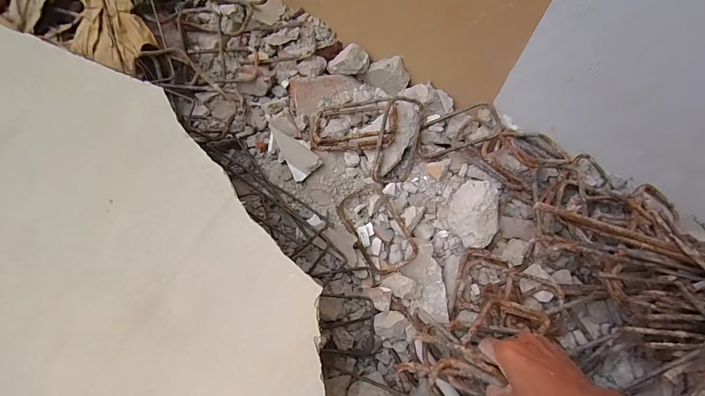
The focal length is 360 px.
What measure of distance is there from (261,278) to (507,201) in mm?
466

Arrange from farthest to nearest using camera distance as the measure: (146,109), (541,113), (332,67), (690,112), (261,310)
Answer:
(332,67), (541,113), (690,112), (146,109), (261,310)

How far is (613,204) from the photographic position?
1.987ft

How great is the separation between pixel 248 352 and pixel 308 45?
1.886 ft

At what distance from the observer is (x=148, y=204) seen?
419mm

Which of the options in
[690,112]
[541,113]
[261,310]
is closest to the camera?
[261,310]

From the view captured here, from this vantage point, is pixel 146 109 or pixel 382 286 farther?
pixel 382 286

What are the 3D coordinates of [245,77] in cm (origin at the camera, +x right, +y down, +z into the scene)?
(-19.5, -22.0, 65.2)

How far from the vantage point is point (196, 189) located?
0.417 m

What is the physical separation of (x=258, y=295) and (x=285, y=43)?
53.1 cm

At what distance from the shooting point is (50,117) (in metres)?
0.472

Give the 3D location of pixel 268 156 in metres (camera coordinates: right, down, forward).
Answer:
(-0.149, -0.074, 0.637)

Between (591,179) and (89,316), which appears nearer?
(89,316)

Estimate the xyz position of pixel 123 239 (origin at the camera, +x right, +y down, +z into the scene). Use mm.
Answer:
(-259, 47, 405)

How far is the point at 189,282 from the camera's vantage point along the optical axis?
0.387 metres

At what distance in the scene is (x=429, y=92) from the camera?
66.9 cm

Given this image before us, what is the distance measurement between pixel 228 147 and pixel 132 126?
0.632ft

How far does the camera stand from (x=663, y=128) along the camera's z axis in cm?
55.4

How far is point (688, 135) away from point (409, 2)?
531mm

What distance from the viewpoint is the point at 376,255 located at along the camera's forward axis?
58.3 cm

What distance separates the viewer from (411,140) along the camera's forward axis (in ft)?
2.132

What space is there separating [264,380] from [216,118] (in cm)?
48.4
